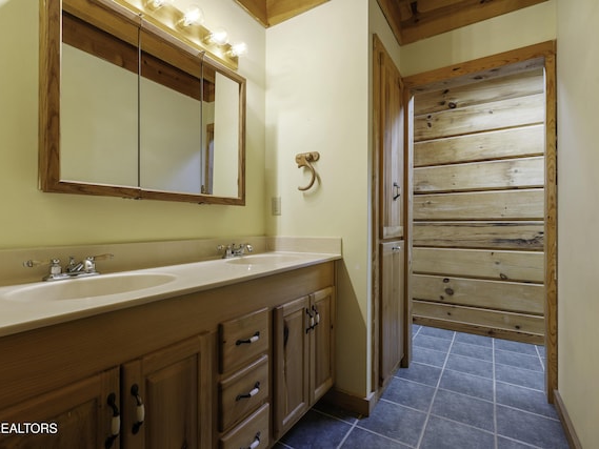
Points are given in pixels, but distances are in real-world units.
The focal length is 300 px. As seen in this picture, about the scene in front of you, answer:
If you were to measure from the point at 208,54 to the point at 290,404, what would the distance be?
178 centimetres

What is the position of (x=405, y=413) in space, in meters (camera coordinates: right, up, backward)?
(0.57, -1.02, -1.62)

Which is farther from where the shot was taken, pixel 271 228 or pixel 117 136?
pixel 271 228

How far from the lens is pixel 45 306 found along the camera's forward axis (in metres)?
0.67

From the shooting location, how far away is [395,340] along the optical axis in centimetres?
197

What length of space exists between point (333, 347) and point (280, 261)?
22.3 inches

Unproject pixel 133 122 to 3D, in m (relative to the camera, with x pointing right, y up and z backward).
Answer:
(-0.71, 0.44, -1.29)

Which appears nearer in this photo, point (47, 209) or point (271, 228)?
point (47, 209)

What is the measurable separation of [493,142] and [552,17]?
114cm

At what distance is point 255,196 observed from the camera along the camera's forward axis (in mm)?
1928

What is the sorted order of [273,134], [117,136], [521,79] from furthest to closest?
[521,79]
[273,134]
[117,136]

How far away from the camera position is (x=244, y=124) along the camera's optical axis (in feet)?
5.94

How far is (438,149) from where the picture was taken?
2977 mm

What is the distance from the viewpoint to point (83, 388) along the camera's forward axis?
2.19 ft

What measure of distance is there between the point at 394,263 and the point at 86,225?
164cm

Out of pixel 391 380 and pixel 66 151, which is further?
pixel 391 380

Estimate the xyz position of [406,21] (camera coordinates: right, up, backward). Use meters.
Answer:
(0.75, 1.43, -2.12)

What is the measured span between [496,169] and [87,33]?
3.03m

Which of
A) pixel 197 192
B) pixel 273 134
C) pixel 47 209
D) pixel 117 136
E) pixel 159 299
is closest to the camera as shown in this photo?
pixel 159 299

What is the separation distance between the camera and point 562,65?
1.58 metres

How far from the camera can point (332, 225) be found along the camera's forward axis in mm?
1721

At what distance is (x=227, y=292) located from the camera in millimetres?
1023

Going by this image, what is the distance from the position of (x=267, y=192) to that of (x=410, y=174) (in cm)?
102
